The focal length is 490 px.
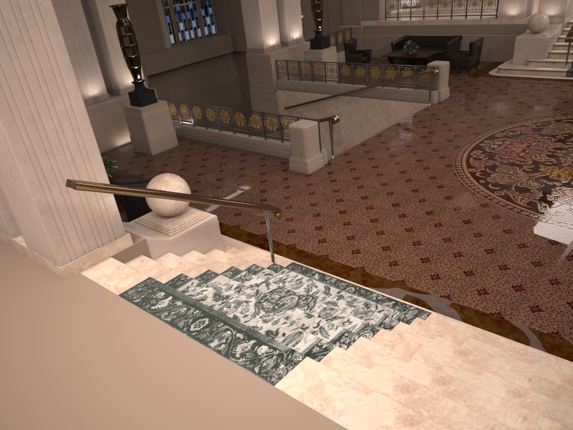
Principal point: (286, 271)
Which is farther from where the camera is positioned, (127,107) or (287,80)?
(287,80)

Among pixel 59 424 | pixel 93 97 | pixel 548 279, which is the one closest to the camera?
pixel 59 424

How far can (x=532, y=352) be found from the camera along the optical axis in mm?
4228

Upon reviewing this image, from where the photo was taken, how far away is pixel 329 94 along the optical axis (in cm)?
1318

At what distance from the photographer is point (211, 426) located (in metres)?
2.87

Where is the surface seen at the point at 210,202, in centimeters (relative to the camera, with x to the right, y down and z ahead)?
(-72, -66, 468)

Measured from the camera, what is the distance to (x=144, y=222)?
18.5ft

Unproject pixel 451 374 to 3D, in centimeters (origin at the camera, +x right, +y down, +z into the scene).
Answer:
(119, 74, 354)

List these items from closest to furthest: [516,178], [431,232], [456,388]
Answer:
[456,388]
[431,232]
[516,178]

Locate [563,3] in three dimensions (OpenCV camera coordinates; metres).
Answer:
(7.17, -6.93, 12.75)

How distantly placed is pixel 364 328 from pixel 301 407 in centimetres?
131

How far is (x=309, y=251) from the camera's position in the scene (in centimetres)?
635

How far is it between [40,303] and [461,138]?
792 cm

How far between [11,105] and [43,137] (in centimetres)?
33

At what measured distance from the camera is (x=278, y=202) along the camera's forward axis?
7710 millimetres

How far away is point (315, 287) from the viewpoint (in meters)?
5.13

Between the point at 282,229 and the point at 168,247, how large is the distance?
211 cm

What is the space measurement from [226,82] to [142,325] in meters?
20.4

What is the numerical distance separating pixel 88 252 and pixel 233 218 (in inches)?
121

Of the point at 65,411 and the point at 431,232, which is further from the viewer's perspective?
the point at 431,232

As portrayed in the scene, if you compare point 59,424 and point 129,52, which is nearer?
point 59,424

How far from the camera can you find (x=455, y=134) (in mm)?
9476

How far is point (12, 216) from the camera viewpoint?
5003 millimetres
